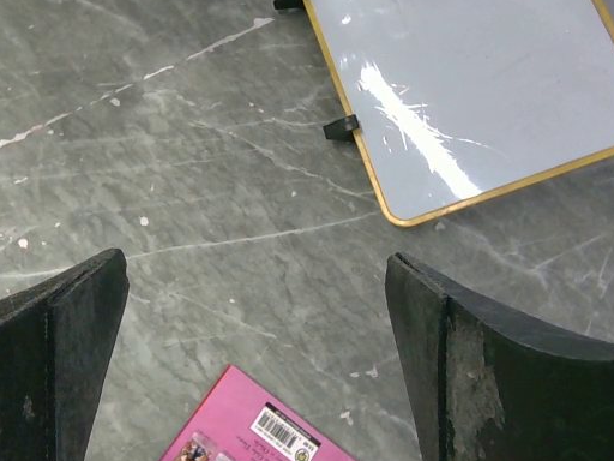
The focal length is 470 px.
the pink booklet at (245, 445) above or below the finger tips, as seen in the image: below
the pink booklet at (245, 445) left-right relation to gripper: left
